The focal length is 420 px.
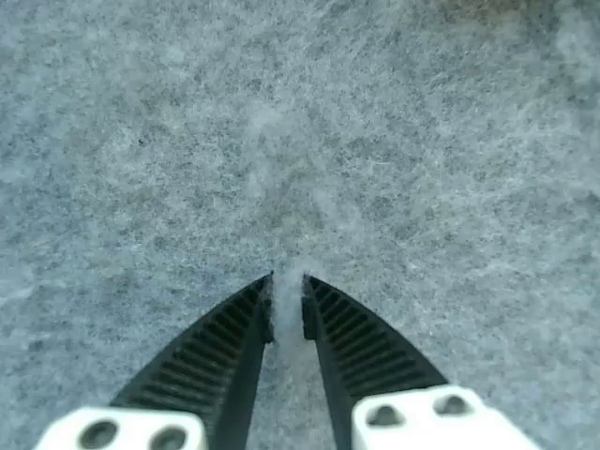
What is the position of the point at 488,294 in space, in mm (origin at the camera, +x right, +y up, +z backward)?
(58, -22, -131)

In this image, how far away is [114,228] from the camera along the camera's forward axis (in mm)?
143

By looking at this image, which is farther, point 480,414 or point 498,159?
point 498,159

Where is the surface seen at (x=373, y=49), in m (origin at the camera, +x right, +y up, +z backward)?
(0.024, 0.057, -0.139)

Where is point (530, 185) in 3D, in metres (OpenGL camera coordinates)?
(0.071, 0.012, -0.132)

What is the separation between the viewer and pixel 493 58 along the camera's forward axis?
135mm

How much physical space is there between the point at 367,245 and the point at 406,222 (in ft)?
0.046

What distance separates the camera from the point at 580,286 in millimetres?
128

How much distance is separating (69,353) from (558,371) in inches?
6.10

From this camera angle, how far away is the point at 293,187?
13.8cm

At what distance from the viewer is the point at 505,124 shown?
0.438 ft

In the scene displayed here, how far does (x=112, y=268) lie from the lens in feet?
0.466

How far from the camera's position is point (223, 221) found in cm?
13.9

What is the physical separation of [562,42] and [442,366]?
0.108 m

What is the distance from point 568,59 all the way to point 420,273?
0.081 meters

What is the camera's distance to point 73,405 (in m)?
0.141

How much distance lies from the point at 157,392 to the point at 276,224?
0.068 m

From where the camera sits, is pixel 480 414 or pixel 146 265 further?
pixel 146 265

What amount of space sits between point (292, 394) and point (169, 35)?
0.413ft

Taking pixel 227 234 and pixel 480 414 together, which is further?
pixel 227 234

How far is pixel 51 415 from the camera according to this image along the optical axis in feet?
0.462
